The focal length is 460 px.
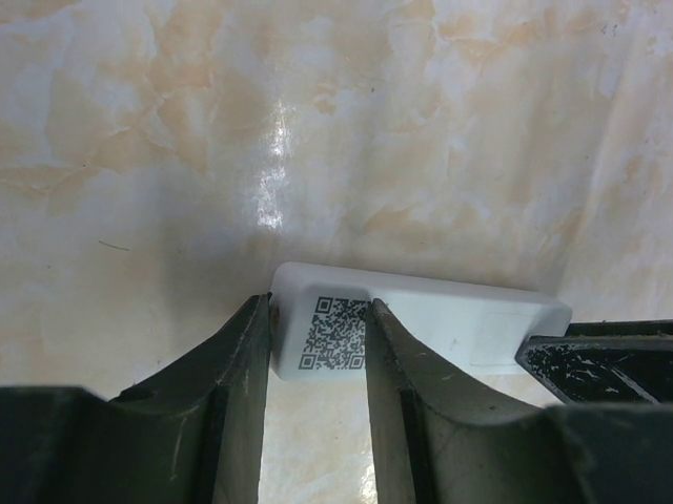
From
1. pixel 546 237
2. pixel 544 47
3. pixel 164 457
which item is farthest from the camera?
pixel 546 237

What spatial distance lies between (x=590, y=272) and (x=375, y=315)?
0.177m

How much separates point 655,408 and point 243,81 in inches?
4.76

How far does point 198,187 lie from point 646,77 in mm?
218

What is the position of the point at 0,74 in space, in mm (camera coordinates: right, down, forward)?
(-76, -40, 99)

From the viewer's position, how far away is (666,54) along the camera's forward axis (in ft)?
0.732

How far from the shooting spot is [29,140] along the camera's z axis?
0.105 meters

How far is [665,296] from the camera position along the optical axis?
306 millimetres

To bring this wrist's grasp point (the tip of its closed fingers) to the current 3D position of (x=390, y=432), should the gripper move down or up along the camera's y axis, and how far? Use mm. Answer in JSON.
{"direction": "down", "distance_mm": 19}

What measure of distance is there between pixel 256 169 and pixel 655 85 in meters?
0.209

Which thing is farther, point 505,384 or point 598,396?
point 505,384

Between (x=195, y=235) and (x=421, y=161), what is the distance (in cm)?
8.5

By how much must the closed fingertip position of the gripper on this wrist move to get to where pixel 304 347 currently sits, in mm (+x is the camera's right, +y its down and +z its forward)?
(-4, 11, -5)

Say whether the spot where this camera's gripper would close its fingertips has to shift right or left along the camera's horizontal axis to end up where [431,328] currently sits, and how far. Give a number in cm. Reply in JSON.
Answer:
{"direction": "right", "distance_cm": 4.1}

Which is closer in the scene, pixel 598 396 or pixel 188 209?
pixel 188 209

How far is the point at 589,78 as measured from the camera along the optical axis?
0.200 meters

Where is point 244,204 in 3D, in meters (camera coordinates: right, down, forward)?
(-0.028, -0.015, 0.138)

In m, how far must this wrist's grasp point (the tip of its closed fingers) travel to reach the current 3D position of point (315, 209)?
0.034

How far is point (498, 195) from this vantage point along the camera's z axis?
195 mm

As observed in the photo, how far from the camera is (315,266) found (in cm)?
15.1

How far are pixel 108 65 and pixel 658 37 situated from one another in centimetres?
23.8

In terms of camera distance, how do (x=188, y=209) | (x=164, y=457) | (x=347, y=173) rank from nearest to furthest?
1. (x=164, y=457)
2. (x=188, y=209)
3. (x=347, y=173)

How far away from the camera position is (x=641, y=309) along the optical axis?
0.296m

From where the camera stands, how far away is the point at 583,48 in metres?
0.193

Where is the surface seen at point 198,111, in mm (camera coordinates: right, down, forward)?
(-38, -39, 123)

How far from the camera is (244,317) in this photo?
121mm

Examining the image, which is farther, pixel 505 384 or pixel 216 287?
pixel 505 384
